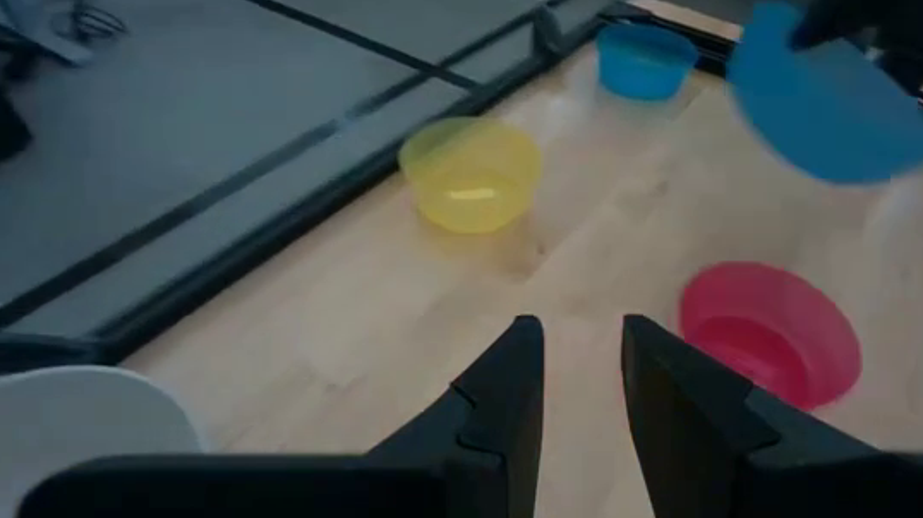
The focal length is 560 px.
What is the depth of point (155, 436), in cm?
28.7
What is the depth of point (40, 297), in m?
1.280
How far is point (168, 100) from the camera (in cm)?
190.4
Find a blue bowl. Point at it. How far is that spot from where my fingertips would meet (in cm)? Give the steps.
Where the fingertips would meet: at (589, 342), depth ~ 11.0 cm
Blue bowl: at (645, 67), depth ~ 64.2 cm
Ahead = object depth - fingertip depth = 64.2 - 11.0 = 53.2 cm
Right of the fingertips ~ 11.5 cm
Down from the fingertips ~ -22.5 cm
Distance = sqrt(ahead**2 + right**2 + down**2) = sqrt(53.2**2 + 11.5**2 + (-22.5)**2) = 58.9 cm
